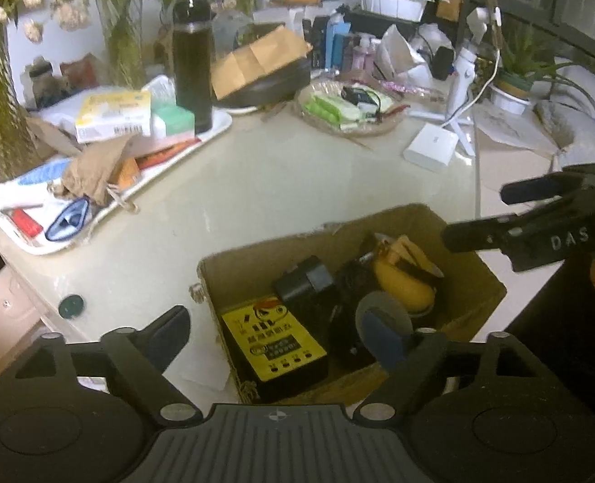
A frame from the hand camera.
In this image, the depth of the cardboard box seen at (420, 223) is roughly 33.9 centimetres.
Depth-wise, of the point at (487, 354) and the yellow box seen at (275, 341), the nearer is the point at (487, 354).
From where the picture was taken, the point at (208, 321) is about 30.1 centimetres away.
